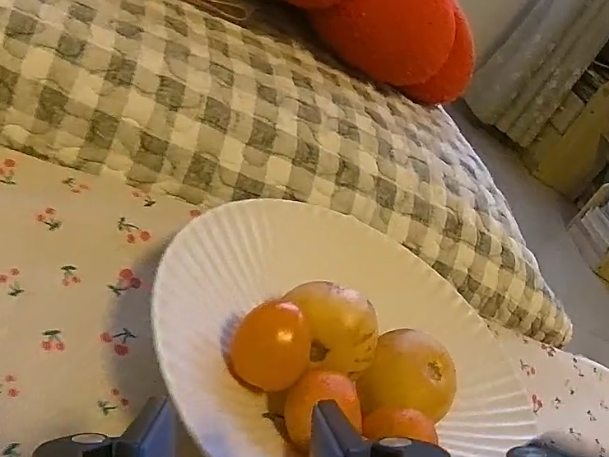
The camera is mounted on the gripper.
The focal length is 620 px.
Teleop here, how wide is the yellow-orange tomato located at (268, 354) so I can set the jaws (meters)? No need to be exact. Maybe 0.03 m.
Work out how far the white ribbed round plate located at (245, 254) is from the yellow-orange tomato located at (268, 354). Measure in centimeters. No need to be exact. Close to 7 cm.
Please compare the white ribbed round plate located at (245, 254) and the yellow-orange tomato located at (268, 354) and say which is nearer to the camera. The yellow-orange tomato is closer to the camera.
